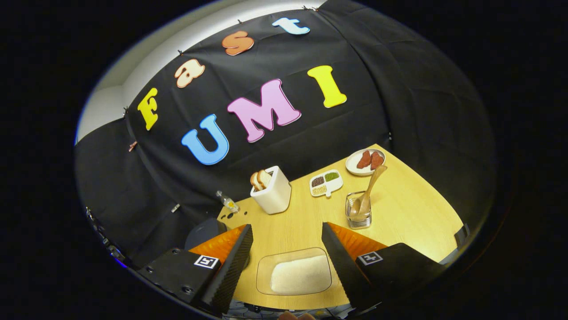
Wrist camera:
Measured from the camera, the cooker near <205, 231> is 434 mm away.
Measured from the camera, the small bottle near <227, 202> is 760 mm away.
Measured from the camera, the divided dish near <326, 183> is 624 mm away.
Measured from the camera, the white toaster near <273, 195> is 585 mm away.
